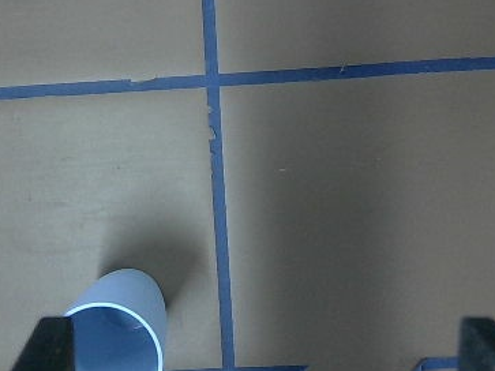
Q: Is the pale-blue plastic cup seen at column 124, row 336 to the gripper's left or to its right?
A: Left.
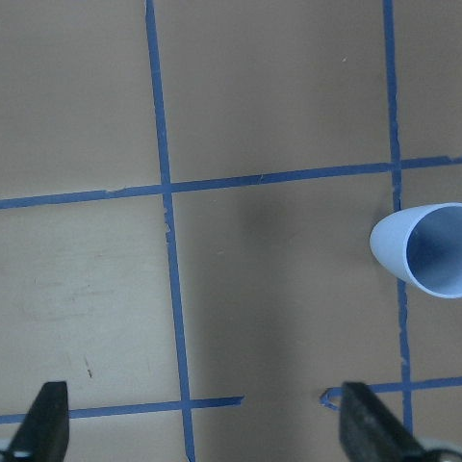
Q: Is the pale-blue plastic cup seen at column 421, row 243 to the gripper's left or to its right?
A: Right.
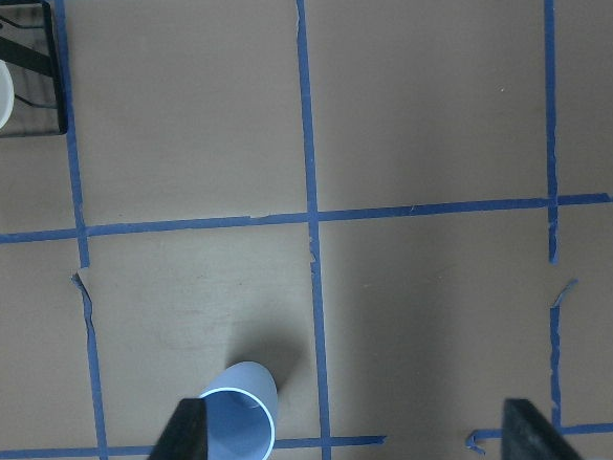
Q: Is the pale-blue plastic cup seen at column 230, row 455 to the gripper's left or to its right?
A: Left.
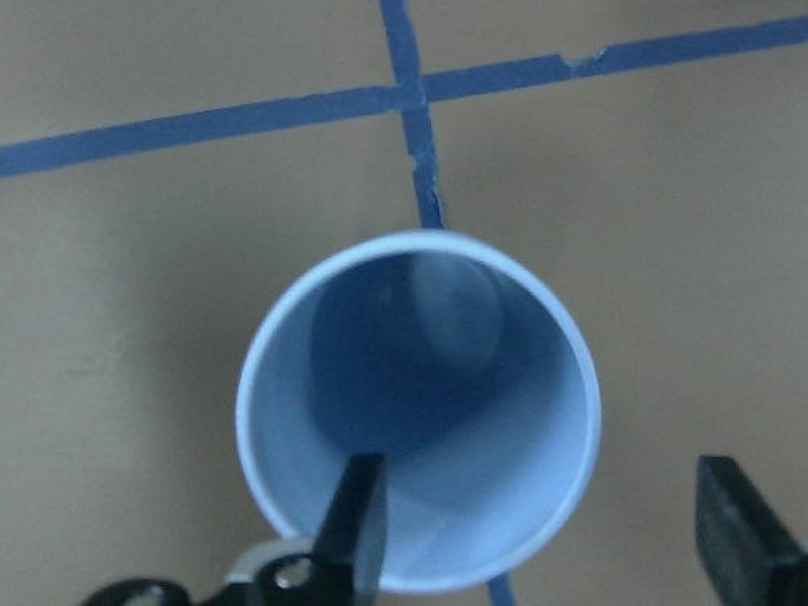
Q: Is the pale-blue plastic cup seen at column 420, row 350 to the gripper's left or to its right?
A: Left.
